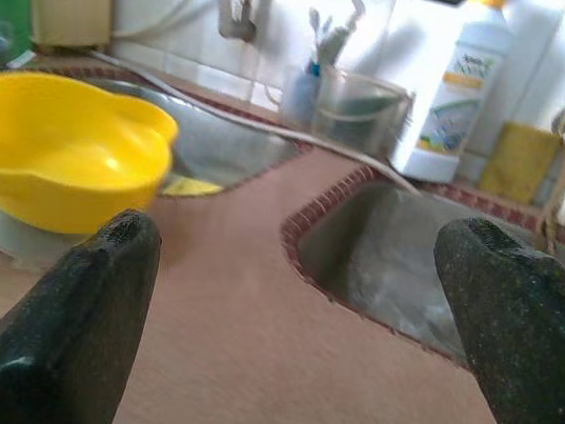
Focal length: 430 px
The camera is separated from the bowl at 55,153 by 26.3 cm.
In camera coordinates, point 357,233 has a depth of 51.2 cm.
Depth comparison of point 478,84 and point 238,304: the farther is point 478,84.
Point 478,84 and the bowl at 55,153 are 43.8 cm apart.
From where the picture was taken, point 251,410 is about 18.4 cm away.
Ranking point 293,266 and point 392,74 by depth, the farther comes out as point 392,74.
